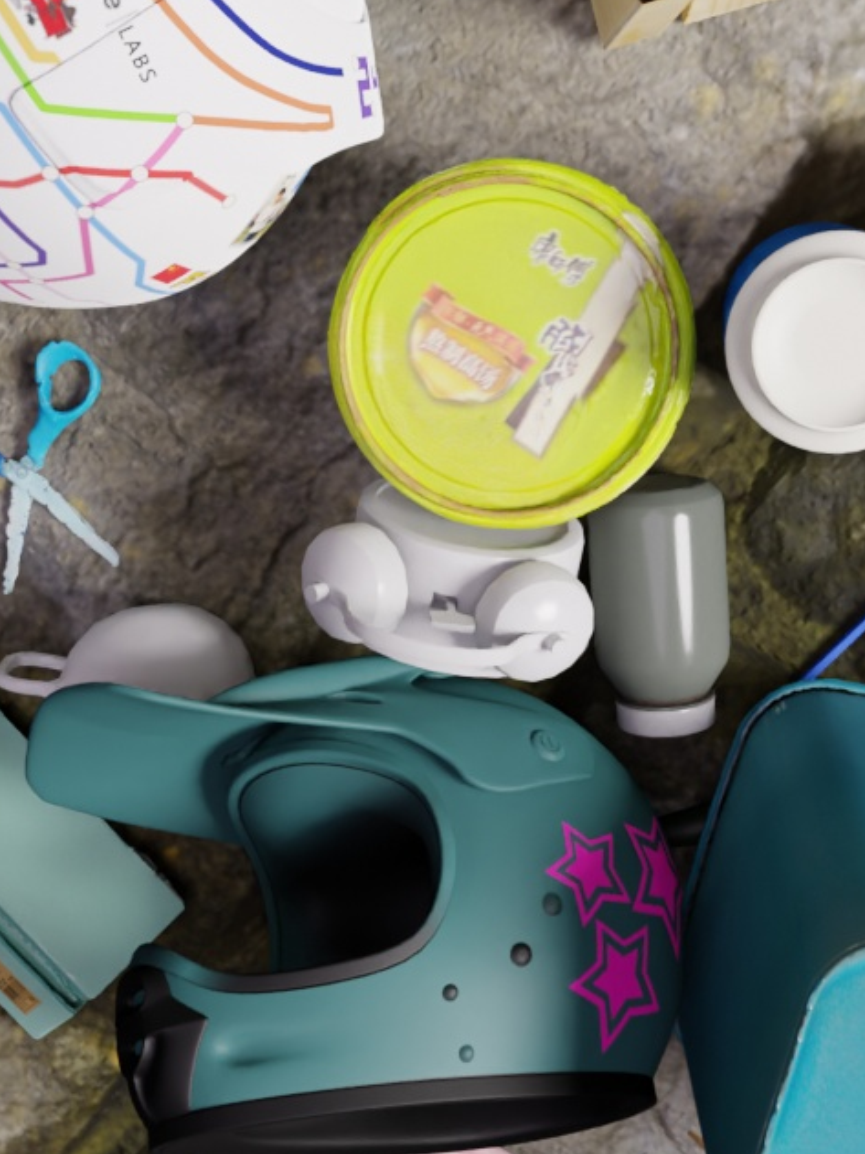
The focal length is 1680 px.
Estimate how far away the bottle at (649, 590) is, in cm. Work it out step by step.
Edges: (654, 473), (664, 738)
Actual span: about 11.6 cm
Apparent span = sqrt((664 - 654)^2 + (738 - 473)^2) = 265 px
Depth = focal length * actual span / apparent span = 1680 * 11.6 / 265 = 73.5 cm
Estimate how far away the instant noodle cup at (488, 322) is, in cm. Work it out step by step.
Edges: (508, 159), (508, 530)
Actual span: about 15.5 cm
Apparent span = 530 - 159 = 371 px
Depth = focal length * actual span / apparent span = 1680 * 15.5 / 371 = 70.2 cm
